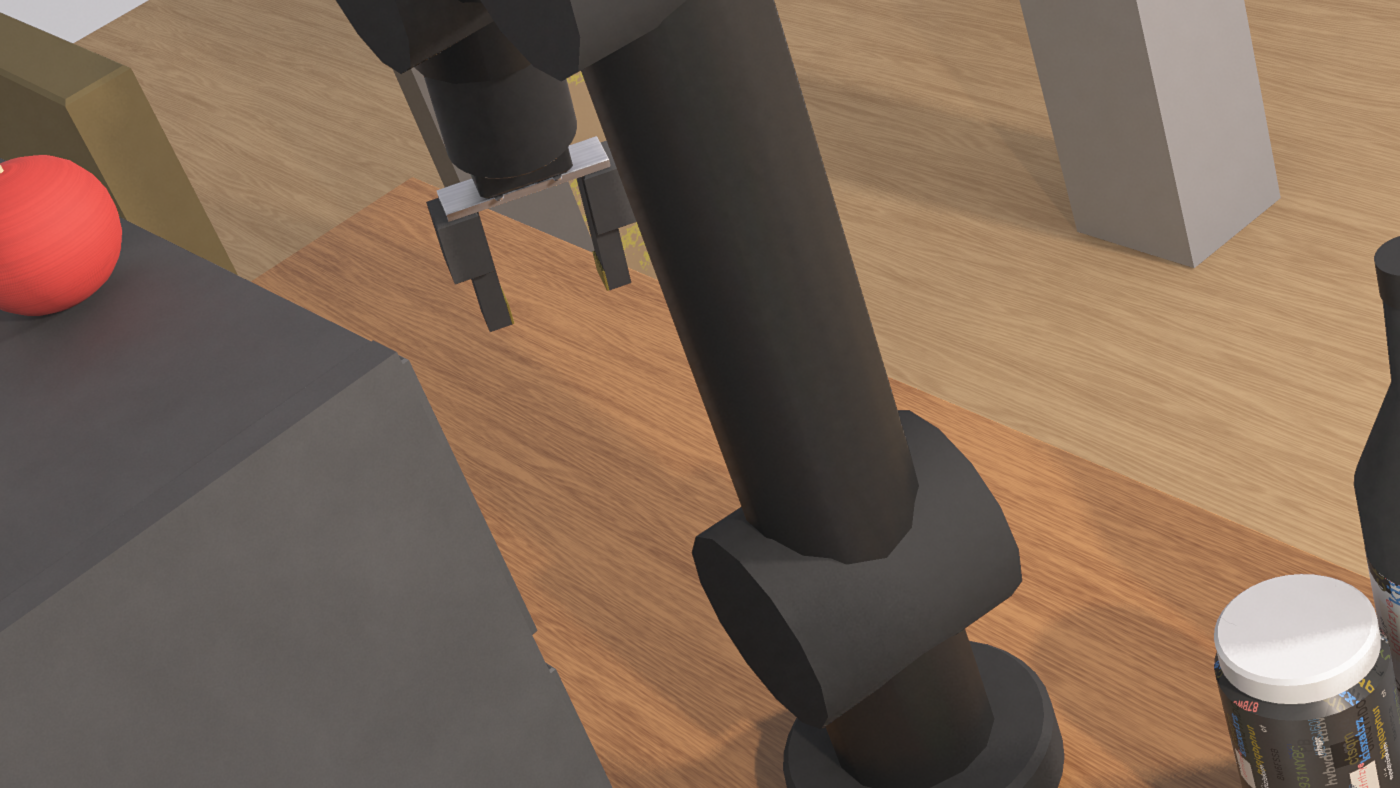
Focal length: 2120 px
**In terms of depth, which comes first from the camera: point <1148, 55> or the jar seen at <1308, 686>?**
jar seen at <1308, 686>

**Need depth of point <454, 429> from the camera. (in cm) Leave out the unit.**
154.5

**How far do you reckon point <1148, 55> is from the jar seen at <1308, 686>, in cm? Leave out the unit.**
189.5

